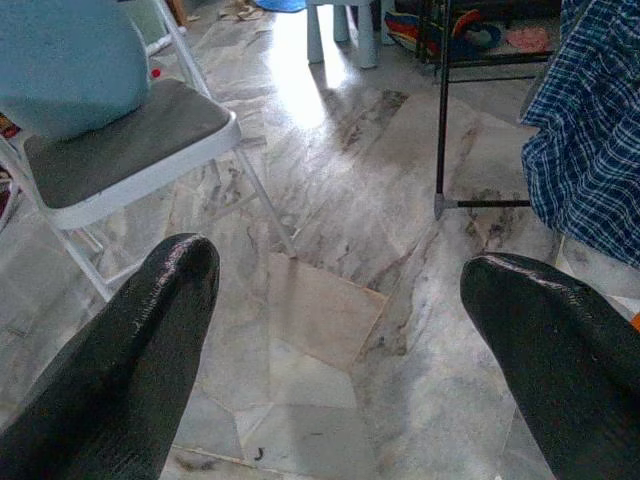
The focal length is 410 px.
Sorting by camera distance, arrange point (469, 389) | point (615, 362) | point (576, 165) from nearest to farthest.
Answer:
point (615, 362) < point (576, 165) < point (469, 389)

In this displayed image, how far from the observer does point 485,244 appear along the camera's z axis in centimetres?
100.0

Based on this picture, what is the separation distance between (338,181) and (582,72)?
31.84 inches

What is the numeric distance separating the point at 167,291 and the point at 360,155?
127.2 cm

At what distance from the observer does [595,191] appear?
482 mm

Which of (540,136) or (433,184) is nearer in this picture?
(540,136)

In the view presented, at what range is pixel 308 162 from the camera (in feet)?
4.31

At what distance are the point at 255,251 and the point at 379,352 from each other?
428mm

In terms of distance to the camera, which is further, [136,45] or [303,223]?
[303,223]

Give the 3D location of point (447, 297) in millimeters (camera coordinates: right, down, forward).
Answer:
(279, 133, 917)

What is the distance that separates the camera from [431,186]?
1.17 metres

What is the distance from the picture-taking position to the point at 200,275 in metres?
0.09

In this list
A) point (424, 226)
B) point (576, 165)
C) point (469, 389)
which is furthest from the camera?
point (424, 226)

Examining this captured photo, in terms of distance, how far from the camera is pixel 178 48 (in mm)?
882

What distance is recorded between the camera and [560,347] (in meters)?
0.07

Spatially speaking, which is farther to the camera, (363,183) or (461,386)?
(363,183)

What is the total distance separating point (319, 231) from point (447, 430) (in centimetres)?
57.2

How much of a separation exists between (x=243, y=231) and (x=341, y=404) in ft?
1.81

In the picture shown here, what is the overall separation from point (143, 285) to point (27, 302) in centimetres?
126.2

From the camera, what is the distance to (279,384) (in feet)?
2.74

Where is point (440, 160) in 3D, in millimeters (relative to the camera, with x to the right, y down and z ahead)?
(287, -193, 1001)

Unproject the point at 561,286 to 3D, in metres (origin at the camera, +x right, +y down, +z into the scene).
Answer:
(0.044, 0.009, 0.074)

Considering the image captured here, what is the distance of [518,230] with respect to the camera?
1019mm
